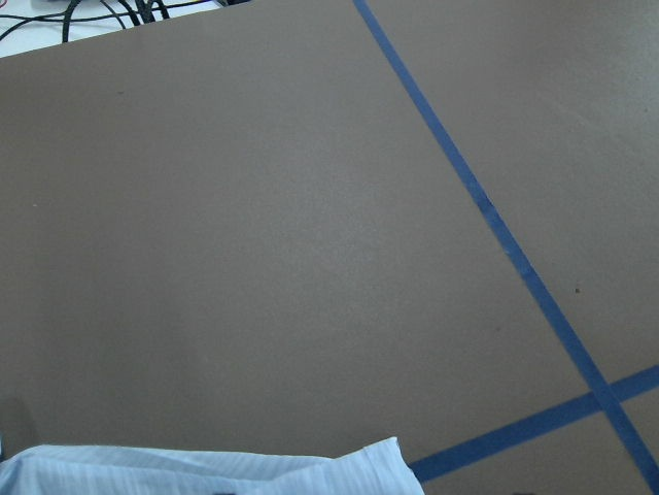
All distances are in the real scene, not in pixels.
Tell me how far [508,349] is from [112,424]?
214mm

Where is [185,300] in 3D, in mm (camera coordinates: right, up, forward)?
(-85, -32, 280)

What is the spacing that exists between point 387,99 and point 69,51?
0.270 metres

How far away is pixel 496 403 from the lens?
0.812 feet

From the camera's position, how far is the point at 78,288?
11.24 inches

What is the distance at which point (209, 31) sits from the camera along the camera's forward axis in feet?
1.342

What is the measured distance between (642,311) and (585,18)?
27.7 centimetres

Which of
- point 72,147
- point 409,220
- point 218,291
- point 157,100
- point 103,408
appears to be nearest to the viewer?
point 103,408

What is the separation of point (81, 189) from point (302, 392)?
0.675 feet

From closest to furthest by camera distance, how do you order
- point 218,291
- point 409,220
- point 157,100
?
1. point 218,291
2. point 409,220
3. point 157,100

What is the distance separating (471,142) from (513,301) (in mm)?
123

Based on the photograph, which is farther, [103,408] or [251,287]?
[251,287]

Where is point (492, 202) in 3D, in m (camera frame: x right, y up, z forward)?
(0.106, 0.029, 0.313)

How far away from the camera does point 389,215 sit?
12.18 inches

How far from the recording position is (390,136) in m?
0.344

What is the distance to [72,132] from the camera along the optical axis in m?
0.351

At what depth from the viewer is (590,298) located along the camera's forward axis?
0.909 ft

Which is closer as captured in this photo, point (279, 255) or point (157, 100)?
point (279, 255)

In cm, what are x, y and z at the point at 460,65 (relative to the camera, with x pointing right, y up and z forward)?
(10.4, 14.5, 38.2)

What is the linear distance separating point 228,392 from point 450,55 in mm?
310

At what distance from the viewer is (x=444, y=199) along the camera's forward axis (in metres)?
0.315

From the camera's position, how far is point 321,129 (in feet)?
1.145
